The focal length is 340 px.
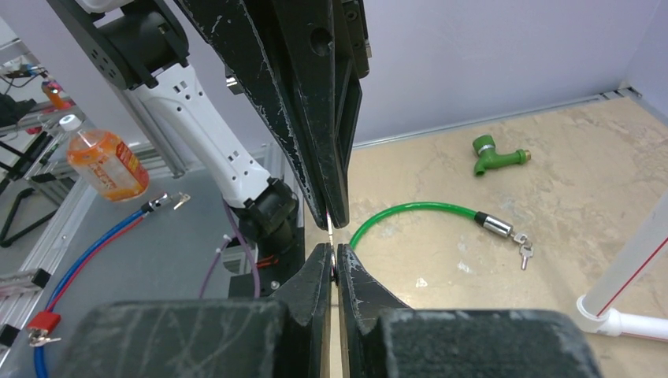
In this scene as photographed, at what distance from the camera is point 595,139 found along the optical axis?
2.116 ft

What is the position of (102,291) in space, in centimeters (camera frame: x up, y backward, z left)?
(-17.6, -60.8, 42.9)

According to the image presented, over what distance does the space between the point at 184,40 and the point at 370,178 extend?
0.405m

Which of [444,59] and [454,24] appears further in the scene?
[444,59]

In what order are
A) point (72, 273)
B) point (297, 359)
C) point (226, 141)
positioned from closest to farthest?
1. point (297, 359)
2. point (226, 141)
3. point (72, 273)

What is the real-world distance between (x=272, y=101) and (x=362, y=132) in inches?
27.34

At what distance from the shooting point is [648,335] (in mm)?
399

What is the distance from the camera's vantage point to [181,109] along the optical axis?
0.411m

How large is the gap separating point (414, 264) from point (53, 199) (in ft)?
3.862

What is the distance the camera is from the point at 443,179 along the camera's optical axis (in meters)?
0.649

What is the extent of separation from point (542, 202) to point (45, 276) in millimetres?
918

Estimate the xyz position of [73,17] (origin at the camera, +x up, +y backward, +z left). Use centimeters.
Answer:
(17.4, -33.5, 26.4)

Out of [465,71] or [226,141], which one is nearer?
[226,141]

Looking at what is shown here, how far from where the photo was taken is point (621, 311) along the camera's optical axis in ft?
1.437

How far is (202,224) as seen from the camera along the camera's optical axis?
0.677 metres

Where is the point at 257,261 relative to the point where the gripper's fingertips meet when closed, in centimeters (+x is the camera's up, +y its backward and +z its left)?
(-9.1, -44.0, 14.0)

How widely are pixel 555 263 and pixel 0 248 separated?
9.181 ft

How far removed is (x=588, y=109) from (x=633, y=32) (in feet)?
0.553

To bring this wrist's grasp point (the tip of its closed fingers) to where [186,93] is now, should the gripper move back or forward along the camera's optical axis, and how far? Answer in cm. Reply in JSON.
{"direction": "forward", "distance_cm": 26.1}

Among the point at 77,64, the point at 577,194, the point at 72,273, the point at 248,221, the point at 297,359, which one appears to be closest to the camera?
the point at 297,359

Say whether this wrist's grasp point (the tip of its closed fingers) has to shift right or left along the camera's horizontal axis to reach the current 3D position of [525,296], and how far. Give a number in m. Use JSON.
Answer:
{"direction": "right", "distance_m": 0.261}

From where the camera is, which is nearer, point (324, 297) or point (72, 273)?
point (324, 297)

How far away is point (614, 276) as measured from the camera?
337 mm

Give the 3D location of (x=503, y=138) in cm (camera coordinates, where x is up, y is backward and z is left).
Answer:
(11.1, -69.2, -33.2)

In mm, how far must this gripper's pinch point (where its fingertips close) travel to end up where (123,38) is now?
365

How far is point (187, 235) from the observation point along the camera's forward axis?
0.664 m

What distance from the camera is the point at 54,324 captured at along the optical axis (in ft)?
1.864
